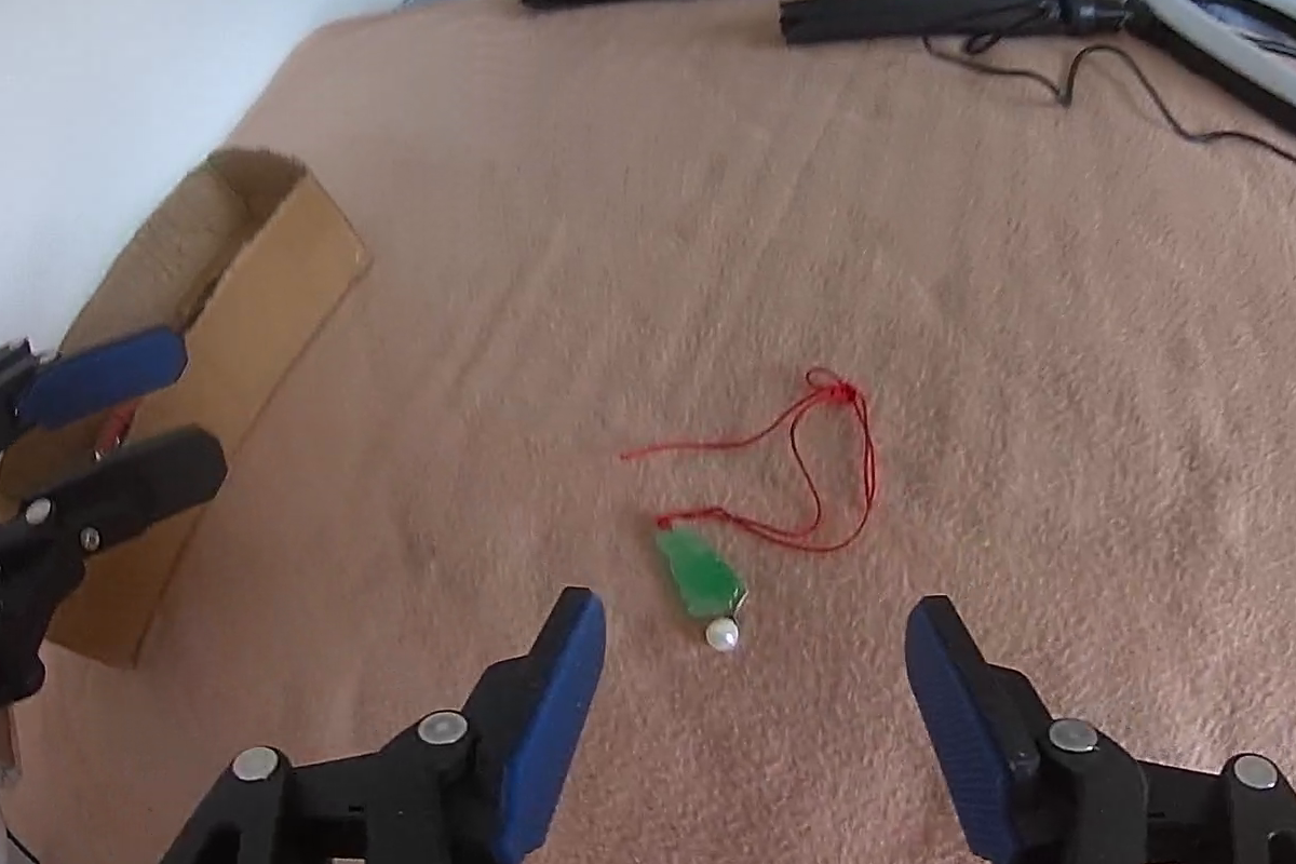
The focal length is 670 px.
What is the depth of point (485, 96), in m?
0.355
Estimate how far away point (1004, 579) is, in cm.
17.5
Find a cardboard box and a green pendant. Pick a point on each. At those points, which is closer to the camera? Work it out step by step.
Cardboard box: at (251, 254), depth: about 21.8 cm
Green pendant: at (713, 591), depth: about 18.5 cm
Compare the depths: 18.5 < 21.8
Closer: green pendant
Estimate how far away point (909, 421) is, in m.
0.205
